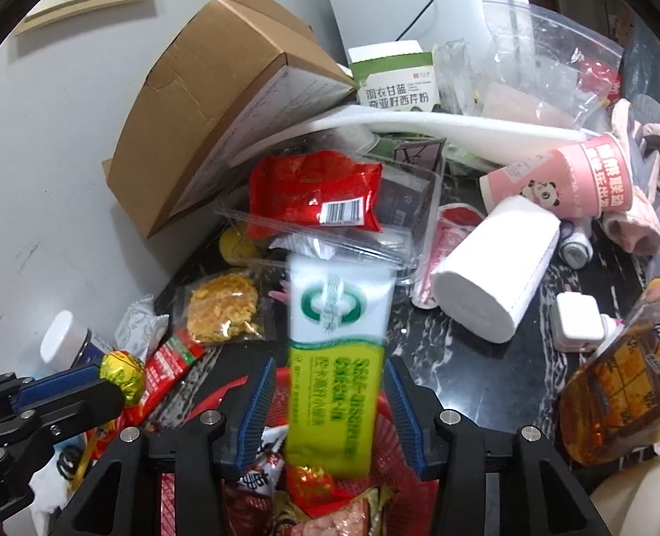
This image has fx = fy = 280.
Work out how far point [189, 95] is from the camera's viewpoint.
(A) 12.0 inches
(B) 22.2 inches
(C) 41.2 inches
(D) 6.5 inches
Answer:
(D)
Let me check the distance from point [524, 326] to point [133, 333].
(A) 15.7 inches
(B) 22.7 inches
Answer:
(A)
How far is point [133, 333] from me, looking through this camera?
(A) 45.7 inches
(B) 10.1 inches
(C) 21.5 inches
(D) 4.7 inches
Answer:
(B)
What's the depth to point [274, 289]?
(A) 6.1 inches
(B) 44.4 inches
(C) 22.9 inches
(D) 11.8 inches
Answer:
(D)
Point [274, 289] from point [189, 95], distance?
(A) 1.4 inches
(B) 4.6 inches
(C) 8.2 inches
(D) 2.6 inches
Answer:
(C)
